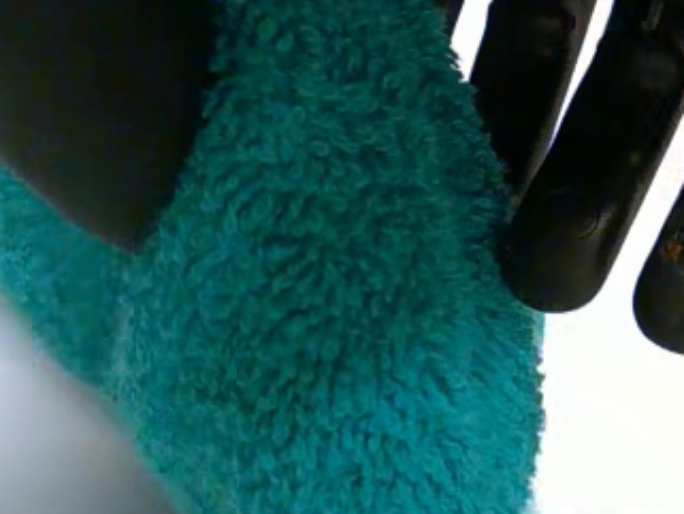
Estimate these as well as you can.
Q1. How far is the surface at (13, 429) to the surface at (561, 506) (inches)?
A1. My estimate is 9.6 in.

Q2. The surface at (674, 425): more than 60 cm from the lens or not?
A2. Nope.

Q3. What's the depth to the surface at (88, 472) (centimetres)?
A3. The camera is 23.9 cm from the surface at (88, 472).

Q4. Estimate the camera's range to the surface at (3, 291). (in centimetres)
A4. I'd say 24.1 cm.

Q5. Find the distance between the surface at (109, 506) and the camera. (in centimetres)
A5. Roughly 23.8 cm from the viewpoint.

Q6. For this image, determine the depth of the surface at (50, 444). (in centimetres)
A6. That's 23.7 cm.

